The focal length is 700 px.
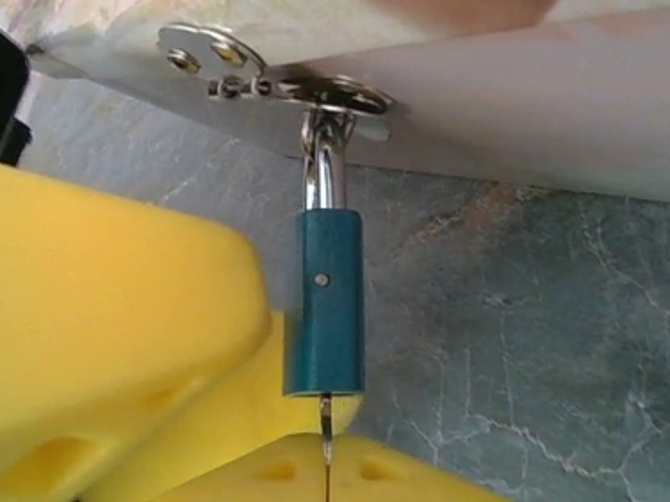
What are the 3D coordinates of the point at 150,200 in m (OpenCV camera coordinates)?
(-0.081, -0.023, 0.306)

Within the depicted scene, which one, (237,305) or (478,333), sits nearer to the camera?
(237,305)

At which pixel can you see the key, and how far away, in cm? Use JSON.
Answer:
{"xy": [326, 433], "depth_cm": 9.7}

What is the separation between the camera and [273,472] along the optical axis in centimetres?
8.2

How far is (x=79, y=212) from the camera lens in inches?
2.94

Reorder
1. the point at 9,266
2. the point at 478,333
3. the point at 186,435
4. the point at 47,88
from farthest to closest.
the point at 47,88
the point at 478,333
the point at 186,435
the point at 9,266

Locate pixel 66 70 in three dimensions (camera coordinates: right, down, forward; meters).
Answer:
(-0.063, -0.042, 0.160)

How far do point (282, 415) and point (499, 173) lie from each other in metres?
0.064

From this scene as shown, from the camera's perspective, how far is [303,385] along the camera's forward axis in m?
0.092

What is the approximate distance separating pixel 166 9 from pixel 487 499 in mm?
73

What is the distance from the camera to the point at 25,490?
7.4 cm

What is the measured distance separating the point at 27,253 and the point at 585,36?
0.187ft

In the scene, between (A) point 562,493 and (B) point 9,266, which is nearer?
(B) point 9,266

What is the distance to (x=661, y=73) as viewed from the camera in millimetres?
63

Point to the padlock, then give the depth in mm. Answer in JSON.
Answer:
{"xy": [330, 294], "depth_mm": 92}

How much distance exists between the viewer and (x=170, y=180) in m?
0.295

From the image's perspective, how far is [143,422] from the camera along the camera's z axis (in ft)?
0.254

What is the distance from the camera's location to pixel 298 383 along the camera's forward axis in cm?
9.2

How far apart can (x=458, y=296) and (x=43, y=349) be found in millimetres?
99
